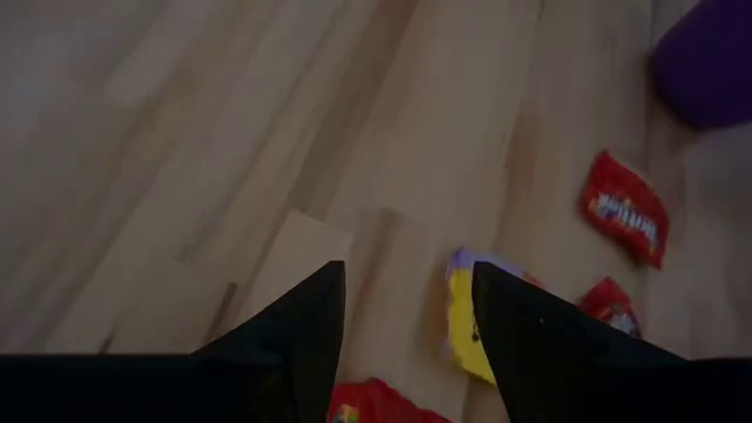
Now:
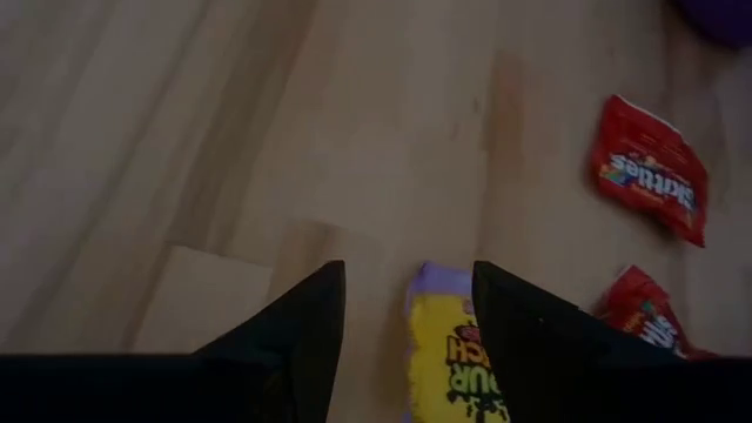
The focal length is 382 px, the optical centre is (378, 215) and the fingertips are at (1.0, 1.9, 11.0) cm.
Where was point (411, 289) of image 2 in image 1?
[450, 264]
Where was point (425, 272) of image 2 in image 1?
[460, 254]
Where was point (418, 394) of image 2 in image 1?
[453, 332]
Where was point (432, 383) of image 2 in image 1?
[463, 326]
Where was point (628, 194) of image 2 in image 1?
[607, 224]
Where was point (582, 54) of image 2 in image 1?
[584, 116]
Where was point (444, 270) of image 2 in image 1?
[473, 254]
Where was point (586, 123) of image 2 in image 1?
[582, 168]
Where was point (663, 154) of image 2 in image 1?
[637, 199]
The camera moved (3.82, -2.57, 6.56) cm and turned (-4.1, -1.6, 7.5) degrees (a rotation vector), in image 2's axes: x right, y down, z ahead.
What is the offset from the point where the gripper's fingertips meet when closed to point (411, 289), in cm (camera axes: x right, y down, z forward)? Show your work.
Match in image 1: (450, 264)
Lens distortion: small
Corrected for the turn = (450, 264) rotated by (4.1, 1.6, -7.5) degrees = (465, 226)
Disparity in y = 226 − 289 = -63 px
Pixels from centre = 226 − 215 = 11 px
Depth = (focal length × move down − pixels from centre × move ahead) / disparity = (382 × (-2.57) − 11 × 6.56) / (-63) = (-981.74 − 72.16) / (-63) = -1053.9 / (-63) = 16.7 cm
Right of the camera = (x − centre x) × depth / focal length = (411 − 378) × 16.7 / 382 = 1.4 cm
Down from the camera = (y − centre y) × depth / focal length = (289 − 215) × 16.7 / 382 = 3.2 cm
From the fingertips = (right, down, depth) − fingertips = (1.4, 3.2, 16.7) − (1.0, 1.9, 11.0) = (0.4, 1.3, 5.7) cm
Between the fingers? no
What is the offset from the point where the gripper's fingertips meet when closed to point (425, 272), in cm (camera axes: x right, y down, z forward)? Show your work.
Match in image 1: (460, 254)
Lens distortion: small
Corrected for the turn = (460, 254) rotated by (4.1, 1.6, -7.5) degrees = (474, 215)
Disparity in y = 215 − 272 = -57 px
Pixels from centre = 215 − 215 = 0 px
Depth = (focal length × move down − pixels from centre × move ahead) / disparity = (382 × (-2.57) − 0 × 6.56) / (-57) = (-981.74 − 0) / (-57) = -981.74 / (-57) = 17.2 cm
Right of the camera = (x − centre x) × depth / focal length = (425 − 378) × 17.2 / 382 = 2.1 cm
Down from the camera = (y − centre y) × depth / focal length = (272 − 215) × 17.2 / 382 = 2.6 cm
From the fingertips = (right, down, depth) − fingertips = (2.1, 2.6, 17.2) − (1.0, 1.9, 11.0) = (1.1, 0.7, 6.2) cm
Between the fingers? no
